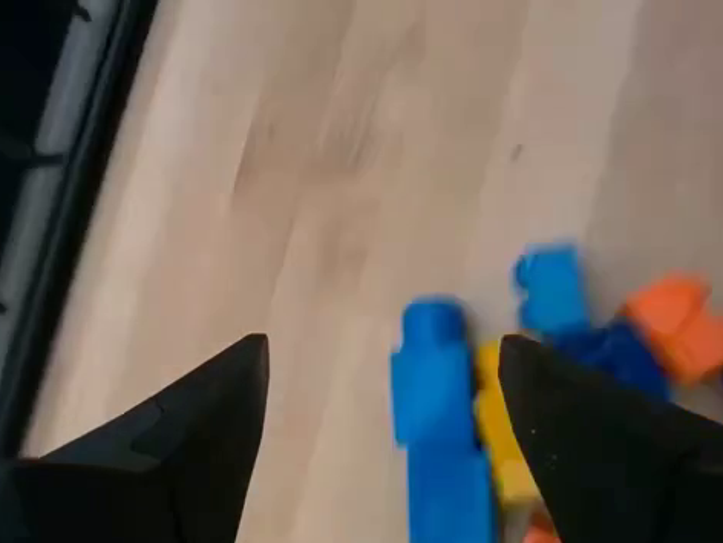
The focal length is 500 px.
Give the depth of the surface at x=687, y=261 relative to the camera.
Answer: 195 mm.
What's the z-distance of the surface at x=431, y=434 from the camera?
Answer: 188 mm.
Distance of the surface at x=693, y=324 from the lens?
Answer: 167 mm.
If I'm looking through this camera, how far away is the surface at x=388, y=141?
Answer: 253 mm.
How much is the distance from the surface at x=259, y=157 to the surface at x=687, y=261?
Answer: 211 mm.
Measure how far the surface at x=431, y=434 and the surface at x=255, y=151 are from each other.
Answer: 183 mm.
